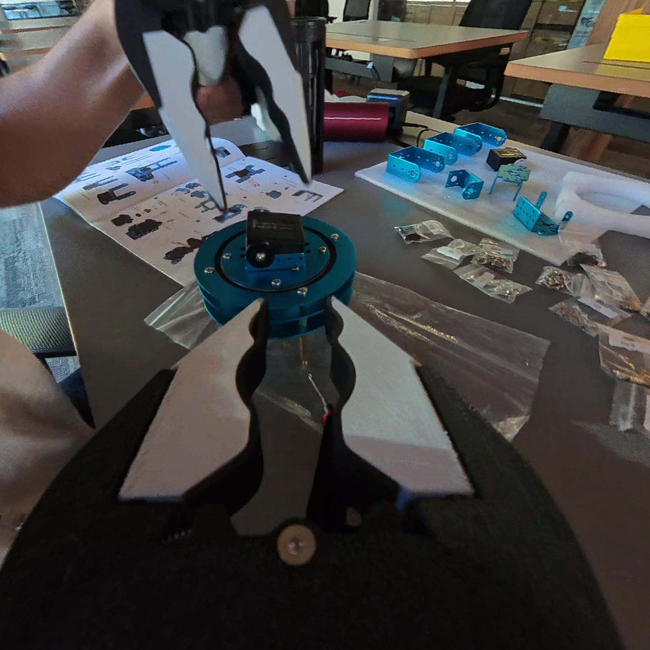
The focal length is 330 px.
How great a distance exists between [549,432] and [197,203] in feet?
1.544

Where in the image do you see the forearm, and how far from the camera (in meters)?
[14,128], 0.263 meters

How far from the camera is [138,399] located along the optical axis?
79 millimetres

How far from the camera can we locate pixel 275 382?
25.5 centimetres

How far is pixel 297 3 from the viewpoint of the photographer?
10.032 feet

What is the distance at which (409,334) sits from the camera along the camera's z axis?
29.4 cm

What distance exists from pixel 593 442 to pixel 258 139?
0.680 m

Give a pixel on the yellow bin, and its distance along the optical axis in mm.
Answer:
(649, 37), 1061 mm

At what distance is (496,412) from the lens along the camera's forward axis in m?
0.243

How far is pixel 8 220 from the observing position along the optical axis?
1.912 meters

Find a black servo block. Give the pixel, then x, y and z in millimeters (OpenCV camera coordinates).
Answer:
(272, 235), at (-37, -60, 221)

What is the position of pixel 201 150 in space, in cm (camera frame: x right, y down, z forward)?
(-7.7, -10.6, 19.8)

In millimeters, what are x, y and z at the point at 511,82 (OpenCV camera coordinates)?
(1933, -2550, 3726)

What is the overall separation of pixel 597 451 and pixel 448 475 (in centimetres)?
22.4

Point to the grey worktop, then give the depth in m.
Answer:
[112,281], 0.337 m

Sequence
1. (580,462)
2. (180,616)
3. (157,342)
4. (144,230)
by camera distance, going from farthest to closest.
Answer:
(144,230) > (157,342) > (580,462) > (180,616)

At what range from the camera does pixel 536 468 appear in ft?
0.707

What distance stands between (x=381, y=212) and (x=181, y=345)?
313mm

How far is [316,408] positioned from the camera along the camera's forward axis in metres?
0.239

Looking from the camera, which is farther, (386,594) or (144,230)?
(144,230)

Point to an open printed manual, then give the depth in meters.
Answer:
[163,192], 0.478 meters

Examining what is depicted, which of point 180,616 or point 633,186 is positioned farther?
point 633,186

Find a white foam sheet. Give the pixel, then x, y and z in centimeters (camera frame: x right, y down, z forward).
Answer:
(432, 196), at (14.4, -17.7, 47.5)
